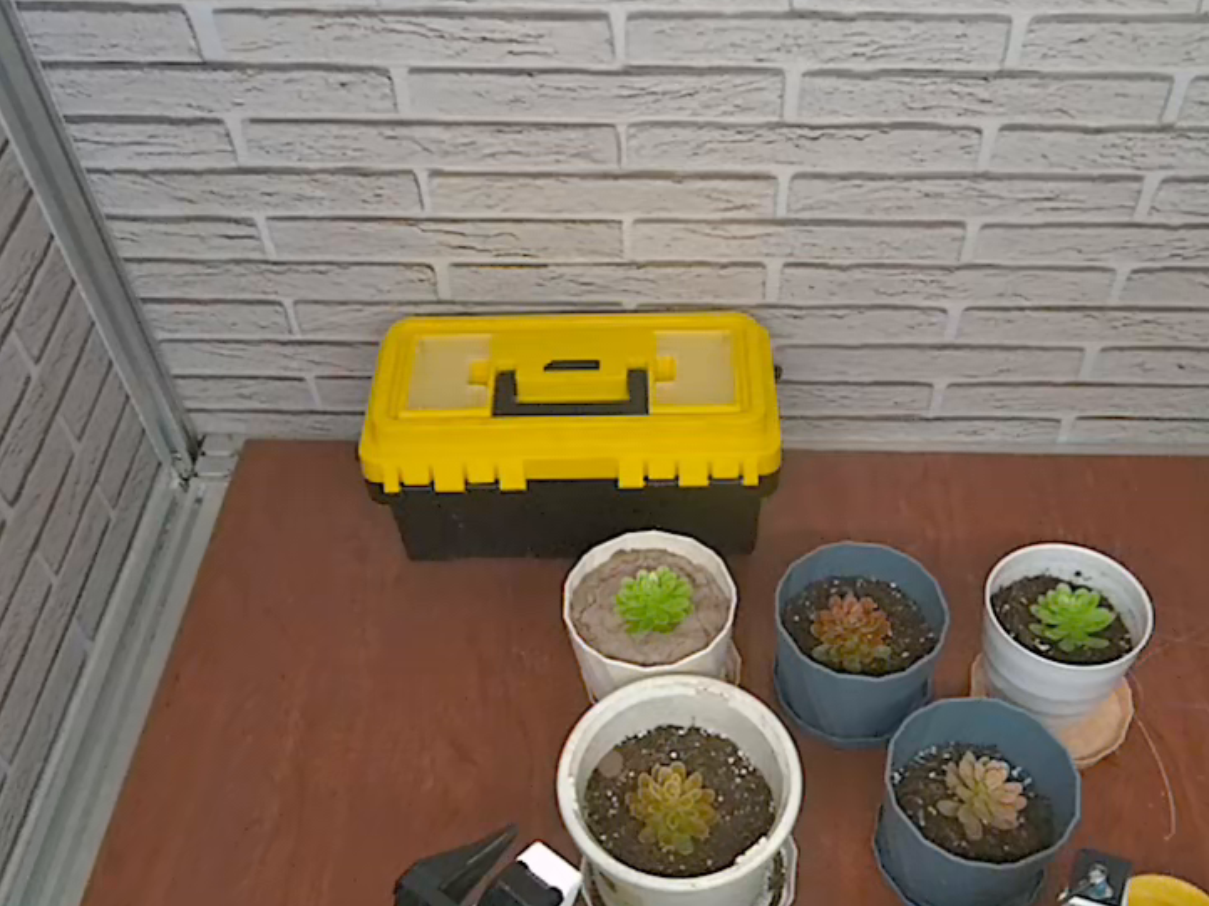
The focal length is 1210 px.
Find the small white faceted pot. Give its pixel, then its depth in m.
(637, 605), 0.949 m
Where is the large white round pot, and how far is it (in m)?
(680, 792), 0.855 m
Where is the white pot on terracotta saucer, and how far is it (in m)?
(1065, 623), 0.971 m
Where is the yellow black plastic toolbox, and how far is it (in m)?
(531, 451), 1.018 m
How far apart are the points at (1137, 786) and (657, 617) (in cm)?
42.0
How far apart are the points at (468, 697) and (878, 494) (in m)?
0.451
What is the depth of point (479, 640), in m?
1.078
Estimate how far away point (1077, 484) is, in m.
1.216
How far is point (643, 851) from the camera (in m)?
0.851
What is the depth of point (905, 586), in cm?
99.8
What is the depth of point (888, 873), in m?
0.924
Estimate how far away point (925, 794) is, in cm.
90.5
